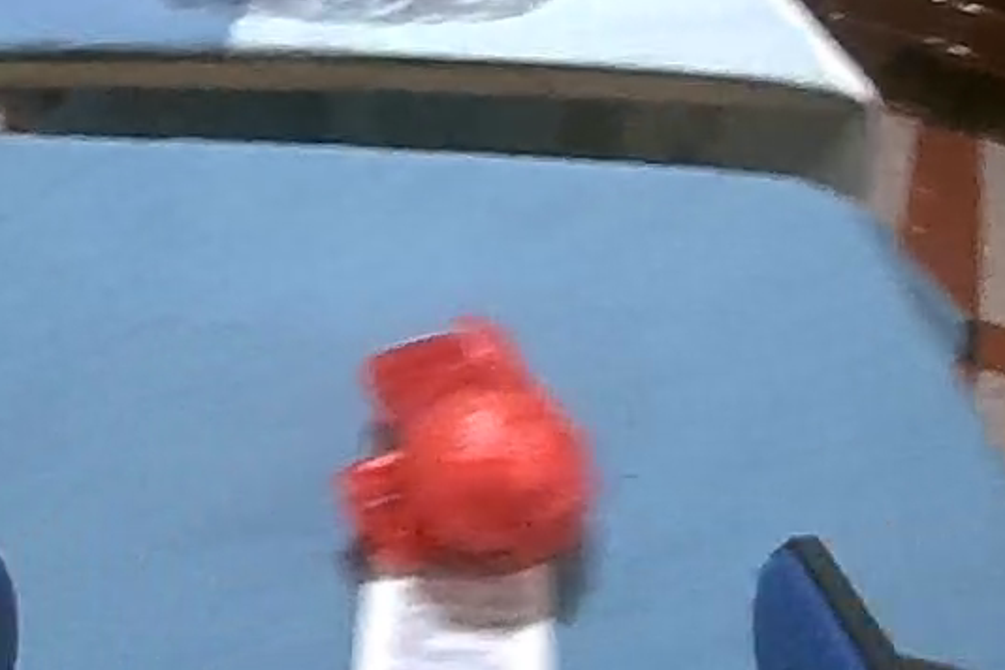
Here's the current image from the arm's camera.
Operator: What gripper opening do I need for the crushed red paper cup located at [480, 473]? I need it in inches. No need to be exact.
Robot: About 2 inches across.
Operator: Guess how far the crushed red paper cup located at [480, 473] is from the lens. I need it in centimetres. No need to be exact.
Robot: Depth: 28 centimetres.
